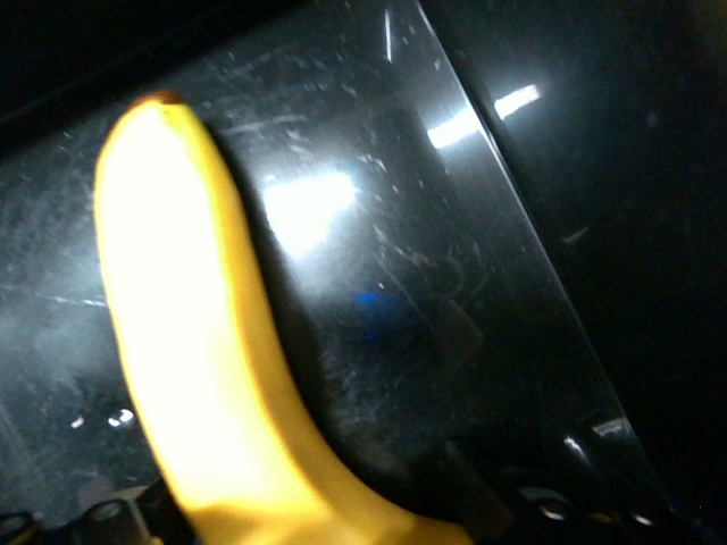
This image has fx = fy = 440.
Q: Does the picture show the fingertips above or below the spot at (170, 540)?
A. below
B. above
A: B
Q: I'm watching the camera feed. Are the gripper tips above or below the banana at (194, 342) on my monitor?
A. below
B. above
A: A
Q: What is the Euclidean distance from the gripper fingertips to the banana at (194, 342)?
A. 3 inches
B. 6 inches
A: A
